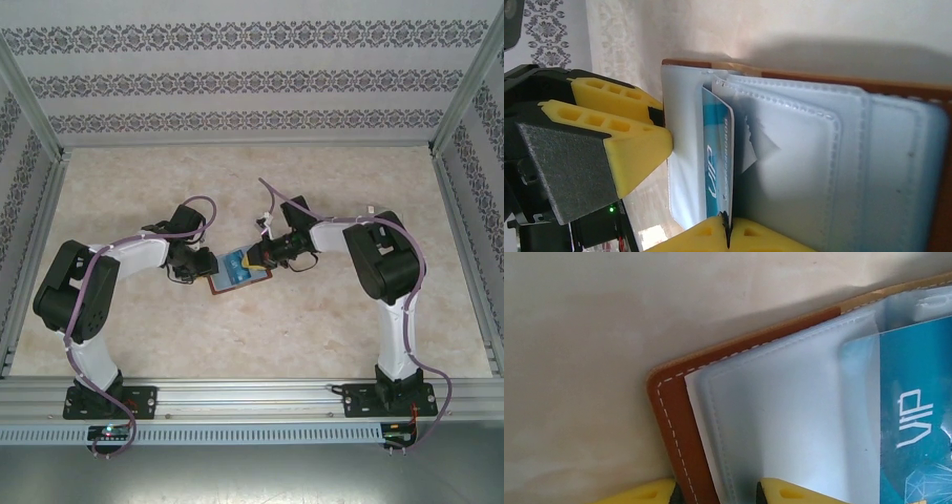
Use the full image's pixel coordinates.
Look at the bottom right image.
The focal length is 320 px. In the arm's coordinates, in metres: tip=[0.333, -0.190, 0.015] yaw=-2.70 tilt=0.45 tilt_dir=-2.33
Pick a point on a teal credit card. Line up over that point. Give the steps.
Teal credit card: at (923, 421)
Going straight down, the gripper lands at: (719, 492)
Offset right in the image ≈ 0.067 m
Offset up in the image ≈ 0.016 m
Image right, in the arm's axes = (cos(yaw), sin(yaw)) = (cos(-2.70), sin(-2.70)) = (-0.904, -0.427)
Image up, in the arm's axes = (-sin(yaw), cos(yaw)) = (0.427, -0.904)
Move = offset right × image right + offset up × image up = 0.067 × (-0.904, -0.427) + 0.016 × (0.427, -0.904) = (-0.054, -0.043) m
Target = tip + move = (0.333, -0.190) + (-0.054, -0.043) = (0.279, -0.233) m
Distance to move = √((-0.054)² + (-0.043)²) = 0.069 m
Lined up before the move (within 0.02 m)? 0.069 ≥ 0.02, so no
